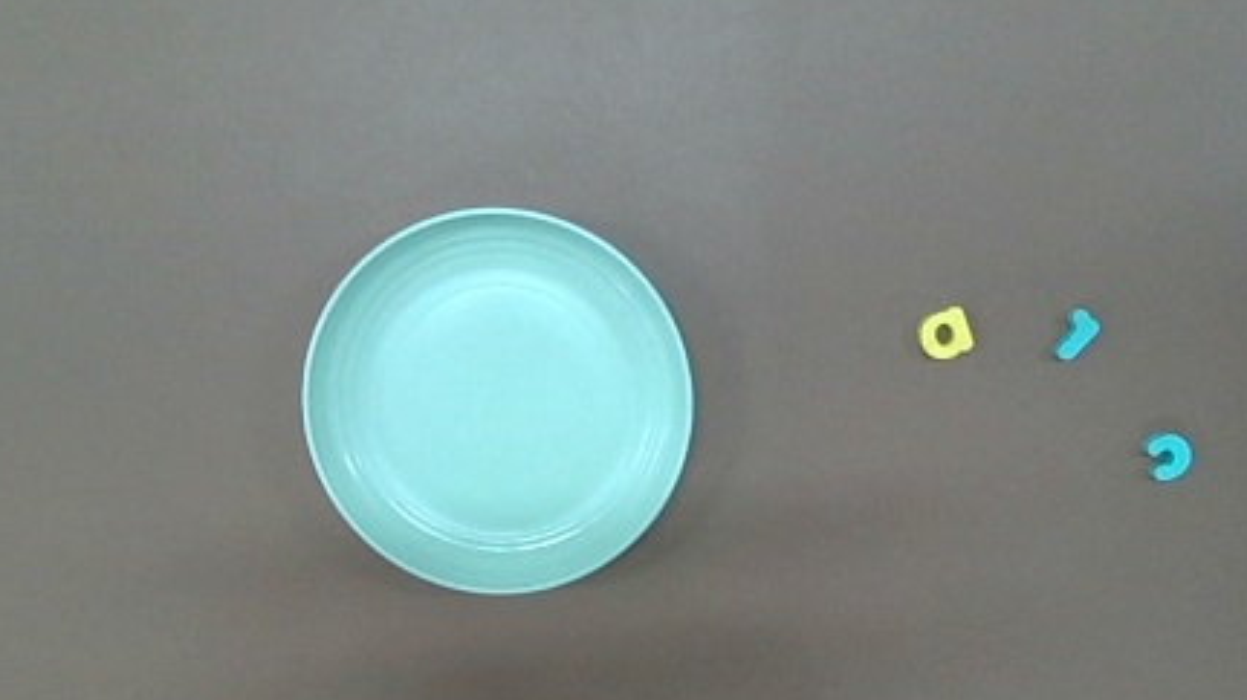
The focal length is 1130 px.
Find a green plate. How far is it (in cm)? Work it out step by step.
Pixel: (496, 400)
Edges: (305, 400), (692, 400)
Apparent size = 692 - 305 = 387 px
True size: about 19.7 cm
Distance = focal length * true size / apparent size = 1130 * 19.7 / 387 = 57.5 cm
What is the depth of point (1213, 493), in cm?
60.2
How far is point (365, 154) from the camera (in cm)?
57.2
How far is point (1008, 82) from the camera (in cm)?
56.3
